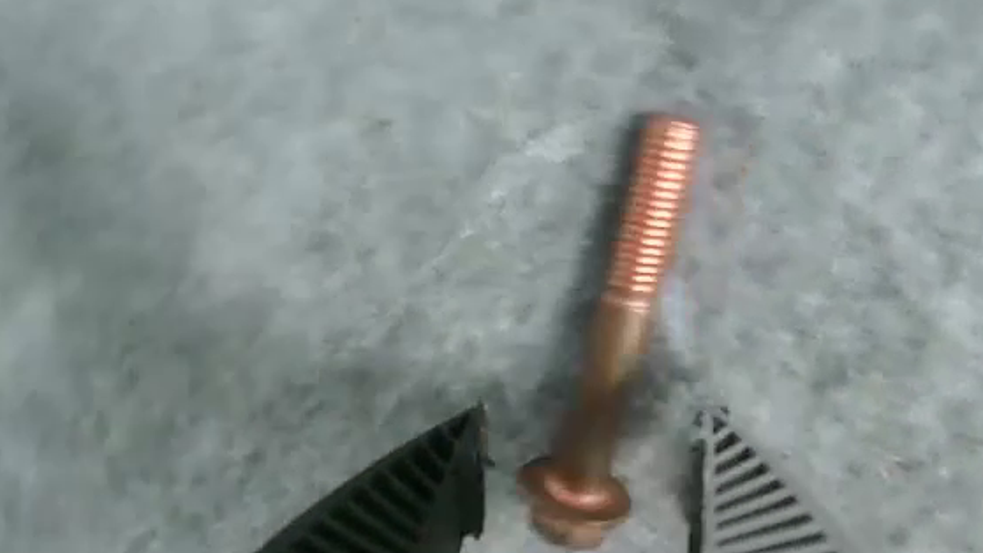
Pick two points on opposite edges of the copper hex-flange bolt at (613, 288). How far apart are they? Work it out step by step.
True size ~ 7.8 cm
Edge pixels: (564, 545), (645, 121)
Size in pixels = sqrt((645 - 564)**2 + (545 - 121)**2) = 432 px
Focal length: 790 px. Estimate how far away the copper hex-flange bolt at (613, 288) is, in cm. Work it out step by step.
Distance from the camera = focal length * true size / size in pixels = 790 * 7.8 / 432 = 14.3 cm
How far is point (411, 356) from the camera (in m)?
0.151
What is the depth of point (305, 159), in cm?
14.0
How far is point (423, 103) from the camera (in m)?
0.132
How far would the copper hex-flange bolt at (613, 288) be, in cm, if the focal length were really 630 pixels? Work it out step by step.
Distance from the camera = focal length * true size / size in pixels = 630 * 7.8 / 432 = 11.4 cm
